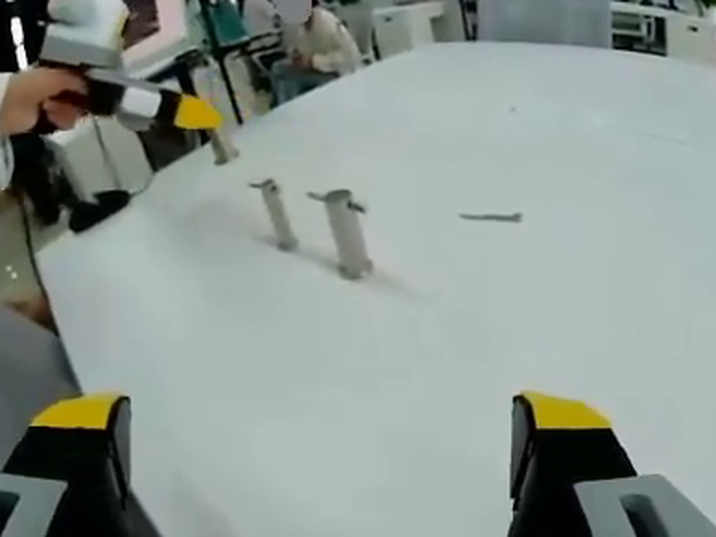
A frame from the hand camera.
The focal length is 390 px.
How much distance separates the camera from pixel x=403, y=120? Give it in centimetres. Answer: 53.3 cm.
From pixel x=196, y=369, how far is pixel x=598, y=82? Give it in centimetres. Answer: 73.2 cm.
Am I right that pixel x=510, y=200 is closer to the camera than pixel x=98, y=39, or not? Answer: Nope.
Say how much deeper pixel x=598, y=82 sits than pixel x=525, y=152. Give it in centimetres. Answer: 15.4 cm.
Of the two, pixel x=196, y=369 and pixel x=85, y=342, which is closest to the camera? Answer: Pixel x=196, y=369.
